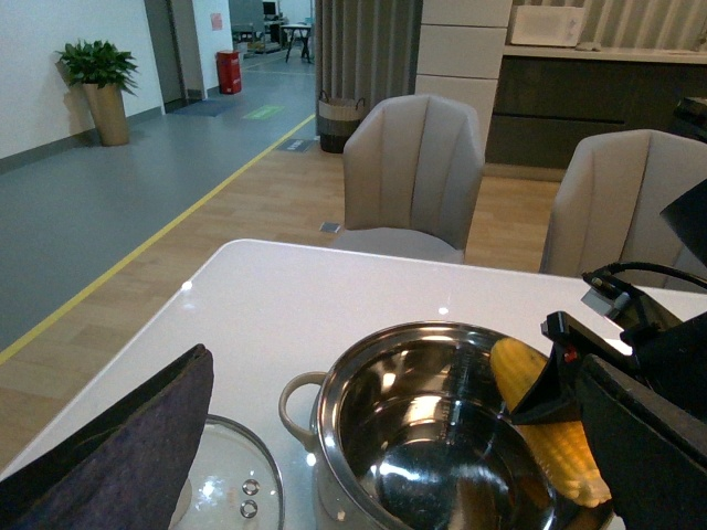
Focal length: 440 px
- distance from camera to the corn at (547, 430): 288 mm
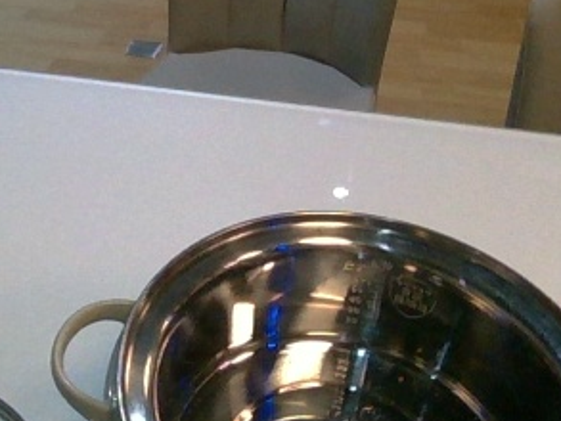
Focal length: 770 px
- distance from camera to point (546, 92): 1077 mm
